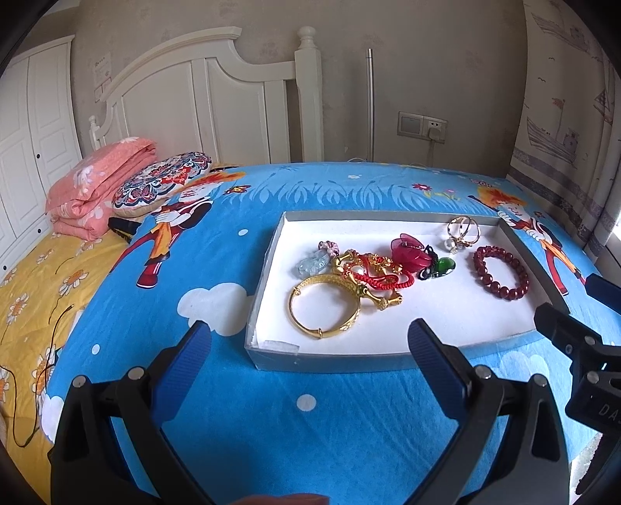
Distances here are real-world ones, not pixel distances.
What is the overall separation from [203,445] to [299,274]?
0.547ft

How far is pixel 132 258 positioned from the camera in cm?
26.5

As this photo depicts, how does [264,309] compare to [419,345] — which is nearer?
[419,345]

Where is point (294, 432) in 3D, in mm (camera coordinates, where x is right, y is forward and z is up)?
(-10, 119, -110)

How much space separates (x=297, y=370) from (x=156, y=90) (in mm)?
1225

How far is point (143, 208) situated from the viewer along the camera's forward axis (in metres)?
0.545

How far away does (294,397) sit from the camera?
0.455 feet

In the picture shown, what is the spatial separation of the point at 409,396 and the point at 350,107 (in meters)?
0.829

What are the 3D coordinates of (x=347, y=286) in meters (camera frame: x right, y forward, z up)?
(0.033, 0.204, -0.026)

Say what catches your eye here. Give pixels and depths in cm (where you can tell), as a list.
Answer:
- pearl [462, 231]: 25.8 cm
- yellow daisy-print quilt [35, 295]
- shallow grey tray [268, 280]: 19.3 cm
- blue cartoon-print bedspread [330, 408]: 13.1 cm
- dark red bead bracelet [500, 272]
- gold bangle [325, 307]

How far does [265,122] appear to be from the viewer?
29.88 inches

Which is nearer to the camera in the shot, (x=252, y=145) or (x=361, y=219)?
(x=361, y=219)

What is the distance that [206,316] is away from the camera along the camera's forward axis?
194 millimetres

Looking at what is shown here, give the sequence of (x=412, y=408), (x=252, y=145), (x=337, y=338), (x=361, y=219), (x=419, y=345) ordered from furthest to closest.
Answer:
(x=252, y=145) → (x=361, y=219) → (x=337, y=338) → (x=412, y=408) → (x=419, y=345)

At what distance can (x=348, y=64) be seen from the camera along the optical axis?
0.600 m

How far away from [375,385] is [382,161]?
2.631 ft

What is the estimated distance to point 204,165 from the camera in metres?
0.661

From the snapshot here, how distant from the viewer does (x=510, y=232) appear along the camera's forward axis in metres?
0.223
